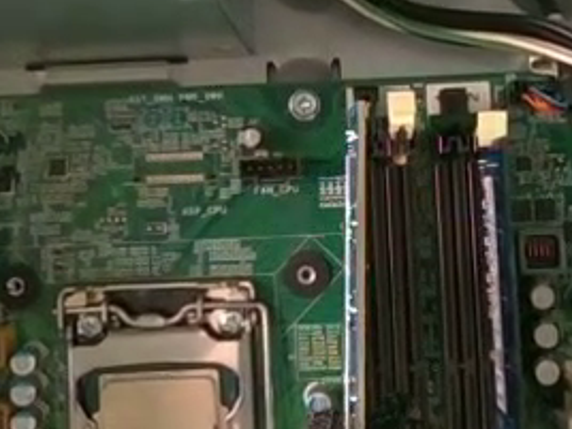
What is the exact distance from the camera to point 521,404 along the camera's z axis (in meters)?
0.214

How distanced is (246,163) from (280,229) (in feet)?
0.064

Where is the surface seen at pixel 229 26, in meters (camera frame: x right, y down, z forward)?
(-0.012, -0.042, 0.184)

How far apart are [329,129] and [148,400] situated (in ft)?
0.268

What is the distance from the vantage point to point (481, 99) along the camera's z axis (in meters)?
0.214

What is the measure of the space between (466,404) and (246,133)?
8.6 cm

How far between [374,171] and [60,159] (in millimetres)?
82

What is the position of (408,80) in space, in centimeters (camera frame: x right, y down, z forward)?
(3.2, -3.5, 21.6)

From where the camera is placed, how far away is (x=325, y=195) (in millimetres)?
219

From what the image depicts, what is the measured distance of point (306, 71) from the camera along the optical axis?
22.7 cm

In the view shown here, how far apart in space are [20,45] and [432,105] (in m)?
0.101

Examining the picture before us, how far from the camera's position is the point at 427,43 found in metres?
0.224

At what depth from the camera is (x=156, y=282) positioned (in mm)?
221

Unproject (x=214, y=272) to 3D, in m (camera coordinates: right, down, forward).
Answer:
(-0.018, 0.014, 0.221)

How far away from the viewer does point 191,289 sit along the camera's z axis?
0.723 feet

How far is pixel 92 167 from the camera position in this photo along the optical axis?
0.222 meters

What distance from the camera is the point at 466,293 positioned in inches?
8.32

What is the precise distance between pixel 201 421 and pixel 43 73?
100 millimetres
